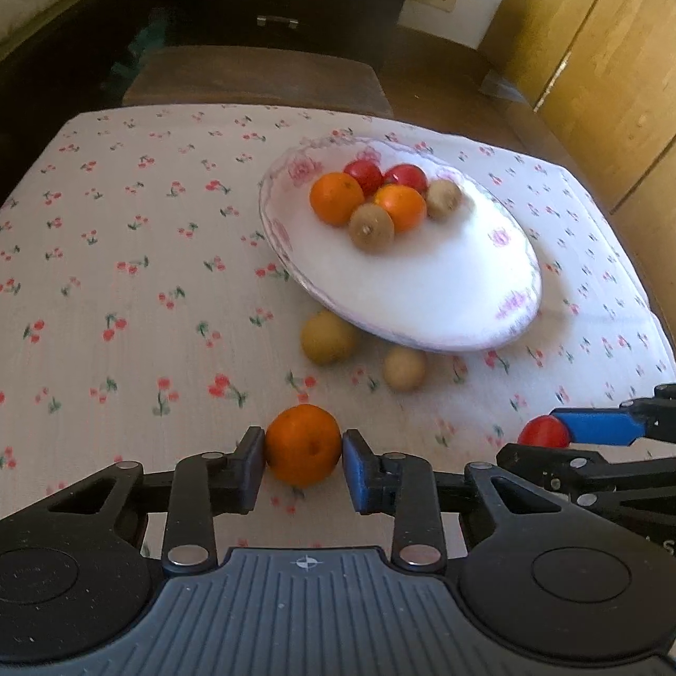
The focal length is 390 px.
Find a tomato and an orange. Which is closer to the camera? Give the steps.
Tomato: at (543, 431), depth ≈ 16.7 cm
Orange: at (303, 445), depth ≈ 14.2 cm
Compare the depths: 14.2 < 16.7
Closer to the camera: orange
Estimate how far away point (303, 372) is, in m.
0.197
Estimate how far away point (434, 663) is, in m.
0.036
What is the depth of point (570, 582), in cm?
4.5
